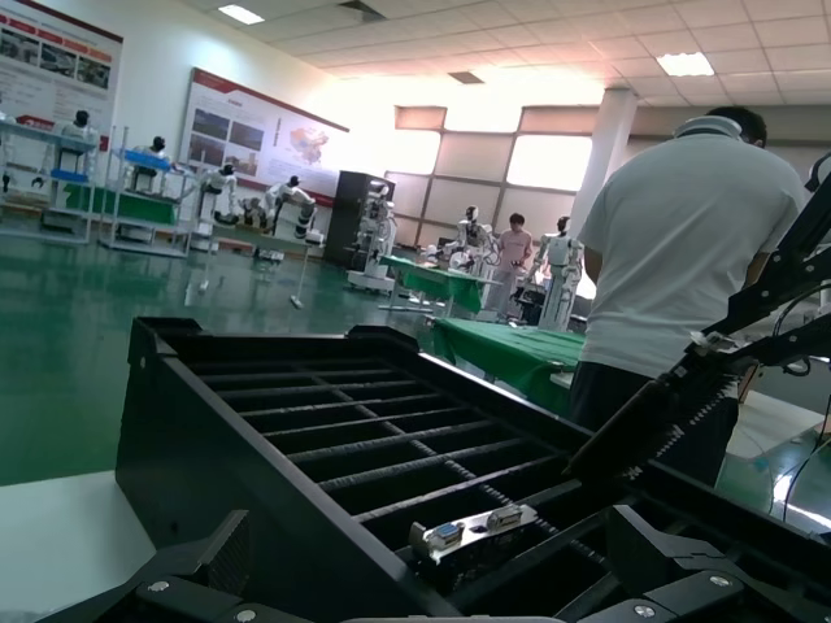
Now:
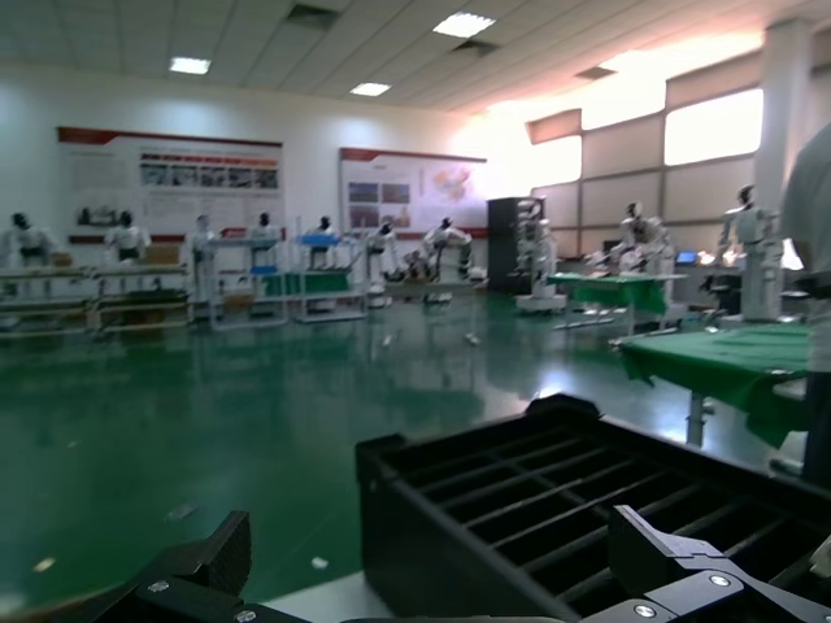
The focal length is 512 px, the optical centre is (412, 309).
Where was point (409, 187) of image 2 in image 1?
[263, 134]
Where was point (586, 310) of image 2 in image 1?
[410, 297]
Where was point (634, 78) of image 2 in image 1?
[497, 94]
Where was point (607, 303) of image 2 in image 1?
[430, 294]
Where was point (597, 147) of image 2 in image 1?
[453, 149]
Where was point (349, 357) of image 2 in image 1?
[158, 296]
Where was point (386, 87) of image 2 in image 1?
[259, 19]
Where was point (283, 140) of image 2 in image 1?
[125, 36]
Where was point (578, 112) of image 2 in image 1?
[444, 110]
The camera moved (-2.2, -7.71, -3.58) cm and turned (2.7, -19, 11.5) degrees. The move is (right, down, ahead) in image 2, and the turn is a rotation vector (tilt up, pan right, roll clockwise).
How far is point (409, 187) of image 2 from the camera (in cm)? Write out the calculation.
In image 1: (263, 134)
Lens distortion: small
Without the rotation = (263, 134) rotated by (-2.7, 19, -11.5) degrees = (409, 183)
Disparity in y = 183 − 187 = -4 px, too small to triangulate
Estimated depth ≈ 809.6 cm
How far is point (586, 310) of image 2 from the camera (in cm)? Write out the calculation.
In image 1: (410, 297)
Lens distortion: small
Without the rotation = (410, 297) rotated by (-2.7, 19, -11.5) degrees = (585, 304)
Disparity in y = 304 − 310 = -6 px, too small to triangulate
Estimated depth ≈ 648.5 cm
